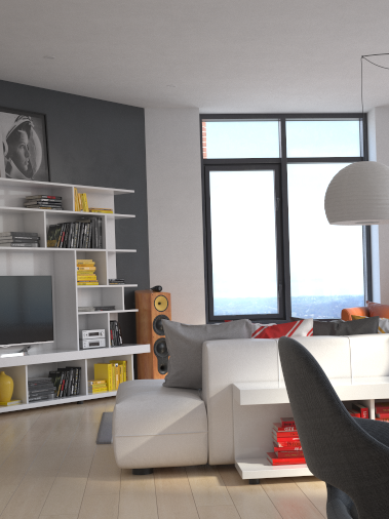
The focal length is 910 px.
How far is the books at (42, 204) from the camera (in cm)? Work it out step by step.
Endpoints: (23, 203), (62, 205)
Real span ≈ 35.9 cm
Span in the image = √((62 − 23)² + (205 − 203)²) = 39 px
Distance = focal length × real span / span in the image = 910 × 35.9 / 39 = 837.7 cm
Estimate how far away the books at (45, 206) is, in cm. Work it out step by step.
Endpoints: (24, 204), (61, 206)
Real span ≈ 34.8 cm
Span in the image = √((61 − 24)² + (206 − 204)²) = 37 px
Distance = focal length × real span / span in the image = 910 × 34.8 / 37 = 855.9 cm
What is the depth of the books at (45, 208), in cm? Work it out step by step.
Endpoints: (24, 207), (61, 208)
Real span ≈ 34.8 cm
Span in the image = √((61 − 24)² + (208 − 207)²) = 37 px
Distance = focal length × real span / span in the image = 910 × 34.8 / 37 = 855.9 cm
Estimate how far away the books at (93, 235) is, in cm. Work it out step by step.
Endpoints: (94, 217), (94, 248)
Real span ≈ 30.3 cm
Span in the image = 248 − 217 = 31 px
Distance = focal length × real span / span in the image = 910 × 30.3 / 31 = 889.5 cm
